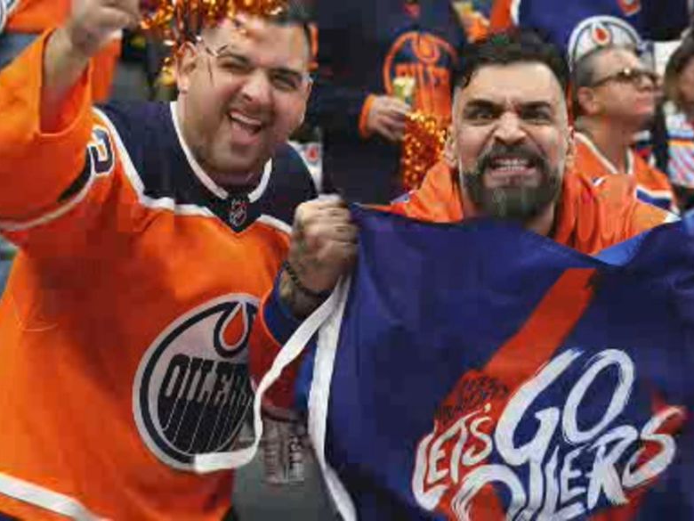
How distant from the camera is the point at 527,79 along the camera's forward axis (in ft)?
10.4

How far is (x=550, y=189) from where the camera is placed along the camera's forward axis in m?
3.10

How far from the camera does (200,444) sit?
336 centimetres

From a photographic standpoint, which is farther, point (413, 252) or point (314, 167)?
point (314, 167)

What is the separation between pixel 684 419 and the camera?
118 inches

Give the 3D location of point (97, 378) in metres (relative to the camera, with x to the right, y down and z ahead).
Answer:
(-0.43, 0.20, 3.20)

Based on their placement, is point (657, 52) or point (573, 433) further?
point (657, 52)

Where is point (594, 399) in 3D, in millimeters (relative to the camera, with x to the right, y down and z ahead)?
(403, 226, 2990)

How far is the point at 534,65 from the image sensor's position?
10.5 ft

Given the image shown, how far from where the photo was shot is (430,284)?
2.99 metres

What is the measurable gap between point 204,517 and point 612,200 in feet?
3.11

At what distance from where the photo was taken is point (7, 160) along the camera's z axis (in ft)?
8.94

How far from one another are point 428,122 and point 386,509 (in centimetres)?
209

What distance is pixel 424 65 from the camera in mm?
5517

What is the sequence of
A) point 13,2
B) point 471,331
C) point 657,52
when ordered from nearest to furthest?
point 471,331 → point 13,2 → point 657,52

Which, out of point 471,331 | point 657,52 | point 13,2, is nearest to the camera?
point 471,331

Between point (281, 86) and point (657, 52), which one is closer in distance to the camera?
point (281, 86)

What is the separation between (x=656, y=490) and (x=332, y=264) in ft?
2.13

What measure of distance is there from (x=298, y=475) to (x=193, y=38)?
0.81 meters

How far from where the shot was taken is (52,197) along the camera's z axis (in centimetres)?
283

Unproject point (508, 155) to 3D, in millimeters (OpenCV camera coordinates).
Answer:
(271, -176, 3084)

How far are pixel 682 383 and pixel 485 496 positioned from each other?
37 centimetres

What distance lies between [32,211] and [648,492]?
1.10 m
